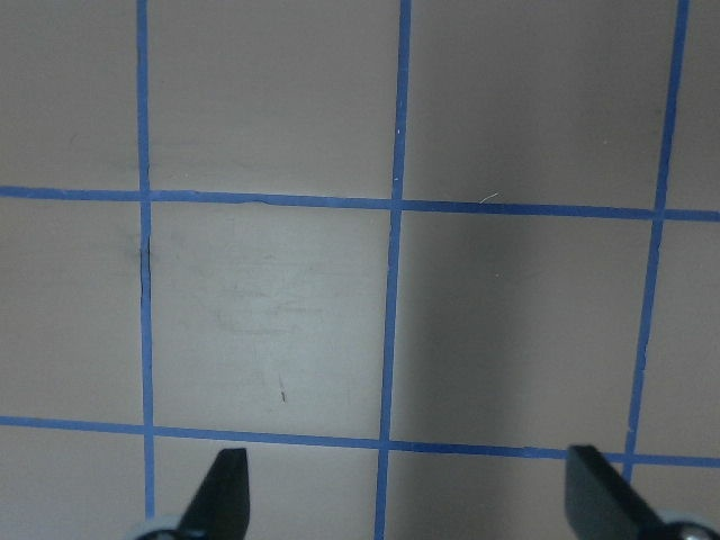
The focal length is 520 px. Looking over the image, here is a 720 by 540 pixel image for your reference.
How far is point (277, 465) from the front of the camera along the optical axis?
0.53 metres

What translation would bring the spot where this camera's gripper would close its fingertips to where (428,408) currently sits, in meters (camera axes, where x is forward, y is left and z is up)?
(0.353, -0.050, -0.080)

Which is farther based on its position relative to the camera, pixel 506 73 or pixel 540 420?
pixel 540 420

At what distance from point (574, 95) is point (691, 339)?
0.835 ft

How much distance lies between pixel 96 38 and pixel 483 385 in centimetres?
49.0

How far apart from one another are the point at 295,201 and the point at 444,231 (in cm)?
14.4

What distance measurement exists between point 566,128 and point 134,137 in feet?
1.31

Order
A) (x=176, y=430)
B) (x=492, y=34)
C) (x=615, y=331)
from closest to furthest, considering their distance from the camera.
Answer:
1. (x=492, y=34)
2. (x=615, y=331)
3. (x=176, y=430)

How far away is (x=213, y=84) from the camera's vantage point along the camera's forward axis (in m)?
0.48

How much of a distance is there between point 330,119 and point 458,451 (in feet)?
1.13

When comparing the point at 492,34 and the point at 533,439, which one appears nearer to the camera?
the point at 492,34

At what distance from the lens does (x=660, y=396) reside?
50.0cm

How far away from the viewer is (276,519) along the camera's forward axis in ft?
1.76

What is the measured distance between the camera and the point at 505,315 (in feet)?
1.63

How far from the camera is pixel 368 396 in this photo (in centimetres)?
51.5

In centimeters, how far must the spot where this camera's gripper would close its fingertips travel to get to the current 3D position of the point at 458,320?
34.9

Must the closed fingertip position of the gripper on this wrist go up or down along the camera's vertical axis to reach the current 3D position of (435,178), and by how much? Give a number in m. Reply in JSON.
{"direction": "up", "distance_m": 0.143}

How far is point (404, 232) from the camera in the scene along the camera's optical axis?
1.611ft

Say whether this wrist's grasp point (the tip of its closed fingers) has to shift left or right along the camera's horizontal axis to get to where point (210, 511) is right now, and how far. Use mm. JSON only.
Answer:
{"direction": "left", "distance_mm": 45}

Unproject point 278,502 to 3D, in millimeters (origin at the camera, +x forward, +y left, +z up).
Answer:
(535, 89, -240)

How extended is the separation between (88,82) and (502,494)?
0.57 meters

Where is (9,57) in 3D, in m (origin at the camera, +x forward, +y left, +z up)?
(0.487, 0.335, 0.199)

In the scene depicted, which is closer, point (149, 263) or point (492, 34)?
point (492, 34)

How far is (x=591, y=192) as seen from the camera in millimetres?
477

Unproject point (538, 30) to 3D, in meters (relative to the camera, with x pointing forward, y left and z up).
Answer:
(0.460, -0.154, 0.211)

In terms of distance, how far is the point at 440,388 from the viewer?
1.674 ft

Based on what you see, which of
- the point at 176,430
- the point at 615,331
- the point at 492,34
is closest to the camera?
the point at 492,34
